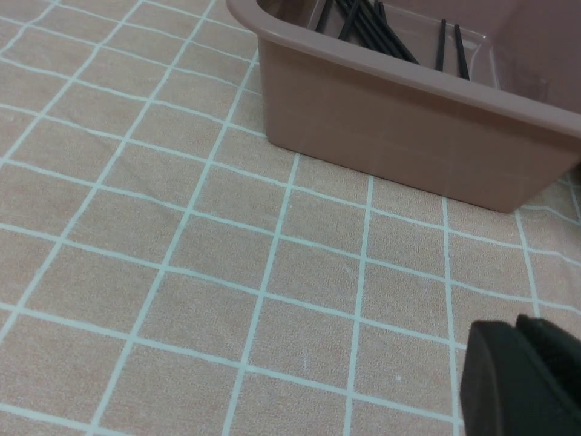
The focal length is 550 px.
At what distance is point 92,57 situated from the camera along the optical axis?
35.9cm

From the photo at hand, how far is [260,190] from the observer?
0.310 meters

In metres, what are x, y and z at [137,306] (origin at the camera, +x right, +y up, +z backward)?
(-0.067, -0.039, -0.241)

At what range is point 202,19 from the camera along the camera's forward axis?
42.7 cm

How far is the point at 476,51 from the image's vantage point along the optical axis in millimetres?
497

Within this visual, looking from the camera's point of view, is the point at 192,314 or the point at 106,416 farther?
the point at 192,314

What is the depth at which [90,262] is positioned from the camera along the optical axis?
0.251m

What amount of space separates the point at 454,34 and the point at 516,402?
47.5 centimetres

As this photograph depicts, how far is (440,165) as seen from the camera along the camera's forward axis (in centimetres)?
31.1

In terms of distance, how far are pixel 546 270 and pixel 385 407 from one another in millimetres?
146

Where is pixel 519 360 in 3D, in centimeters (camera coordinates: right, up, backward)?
(4.1, -2.5, -9.7)

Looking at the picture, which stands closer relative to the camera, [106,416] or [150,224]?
[106,416]

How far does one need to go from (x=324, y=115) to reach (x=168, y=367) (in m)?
0.155

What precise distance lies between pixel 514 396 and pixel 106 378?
0.171 metres

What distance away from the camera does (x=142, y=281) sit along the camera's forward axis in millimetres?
250

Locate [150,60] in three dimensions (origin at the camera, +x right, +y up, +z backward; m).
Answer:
(-0.095, 0.107, -0.374)

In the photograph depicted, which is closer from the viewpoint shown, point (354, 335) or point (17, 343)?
point (17, 343)

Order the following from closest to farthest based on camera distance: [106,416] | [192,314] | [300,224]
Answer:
1. [106,416]
2. [192,314]
3. [300,224]

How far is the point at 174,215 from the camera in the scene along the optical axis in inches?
11.12

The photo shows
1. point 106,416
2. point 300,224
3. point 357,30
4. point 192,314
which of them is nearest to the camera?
point 106,416

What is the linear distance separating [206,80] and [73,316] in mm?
197

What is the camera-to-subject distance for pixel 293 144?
0.327m

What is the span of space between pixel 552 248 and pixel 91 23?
341 mm
